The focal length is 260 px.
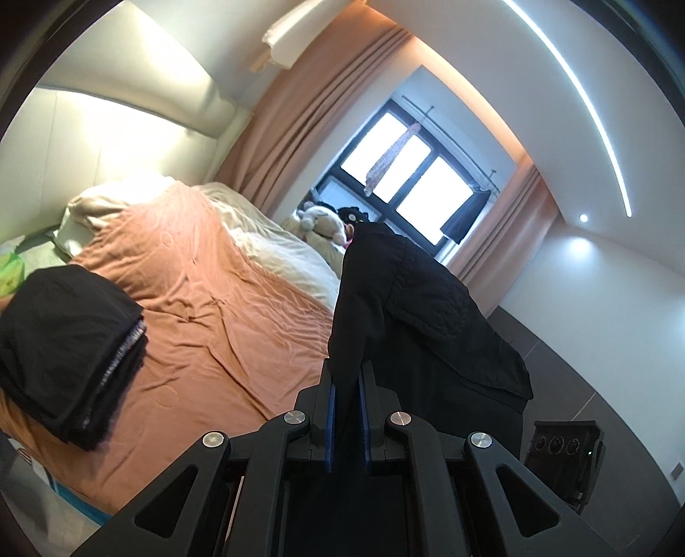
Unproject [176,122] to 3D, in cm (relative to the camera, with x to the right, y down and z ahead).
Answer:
(-69.6, -72.5, 75.3)

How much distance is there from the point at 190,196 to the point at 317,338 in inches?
28.82

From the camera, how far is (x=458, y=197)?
2.491 metres

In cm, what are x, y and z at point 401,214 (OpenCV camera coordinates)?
(59.7, -83.9, 257.0)

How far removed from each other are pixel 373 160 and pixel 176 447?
2.559 metres

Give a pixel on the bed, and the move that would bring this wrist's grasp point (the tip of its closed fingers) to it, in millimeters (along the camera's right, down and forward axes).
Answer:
[205,309], offset (-382, 0, 531)

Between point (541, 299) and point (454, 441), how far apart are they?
7.659ft

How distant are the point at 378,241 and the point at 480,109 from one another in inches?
83.57

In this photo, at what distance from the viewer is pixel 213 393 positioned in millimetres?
487

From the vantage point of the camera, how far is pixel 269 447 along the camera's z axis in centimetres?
6.1

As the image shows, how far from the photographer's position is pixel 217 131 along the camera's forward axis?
115.6 centimetres

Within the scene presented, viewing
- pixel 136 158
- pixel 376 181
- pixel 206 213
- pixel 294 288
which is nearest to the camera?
pixel 136 158

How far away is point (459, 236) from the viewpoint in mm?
2121

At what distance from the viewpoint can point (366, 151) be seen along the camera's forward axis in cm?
224.4

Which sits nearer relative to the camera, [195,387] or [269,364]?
[195,387]

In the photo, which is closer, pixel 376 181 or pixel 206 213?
pixel 206 213

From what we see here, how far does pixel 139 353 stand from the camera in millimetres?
372

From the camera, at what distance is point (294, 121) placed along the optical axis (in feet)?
4.379

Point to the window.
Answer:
[407,171]
